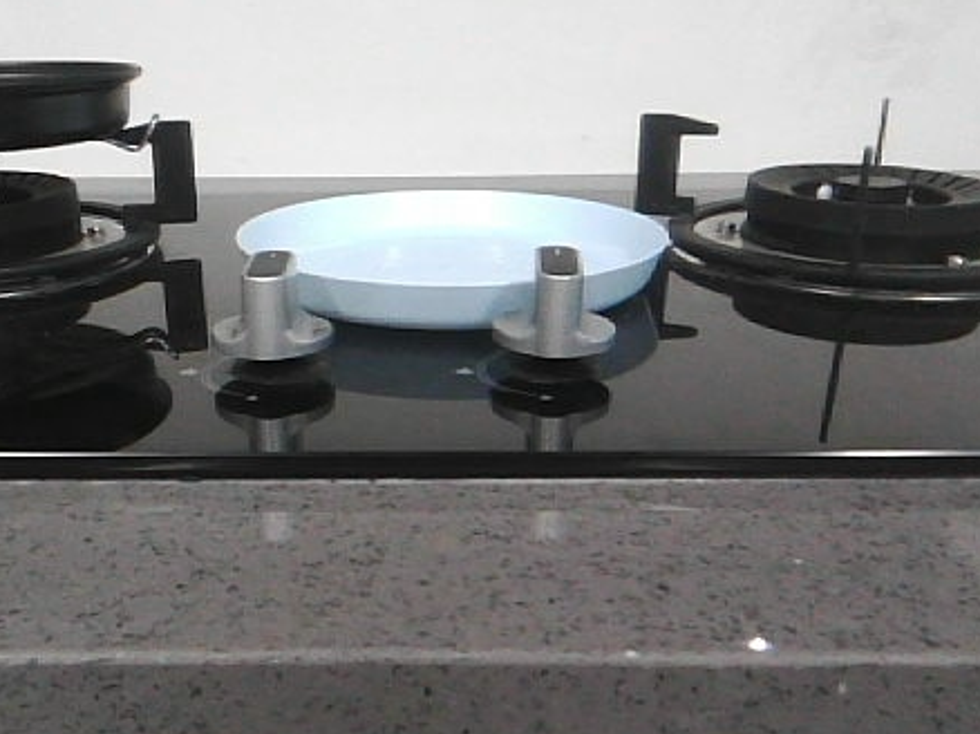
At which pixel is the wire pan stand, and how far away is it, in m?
(142, 139), 0.533 m
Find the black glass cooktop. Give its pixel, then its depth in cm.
(701, 379), 83.5 cm
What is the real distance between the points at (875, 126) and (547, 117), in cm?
23.2
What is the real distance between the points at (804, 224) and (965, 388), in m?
0.44
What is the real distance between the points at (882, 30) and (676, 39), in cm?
13.9
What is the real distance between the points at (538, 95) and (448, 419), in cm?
24.7
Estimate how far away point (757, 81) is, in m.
0.76
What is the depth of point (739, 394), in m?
0.84
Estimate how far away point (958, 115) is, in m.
0.77
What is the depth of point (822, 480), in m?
0.31
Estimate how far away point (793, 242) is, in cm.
49.4
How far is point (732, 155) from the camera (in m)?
0.78
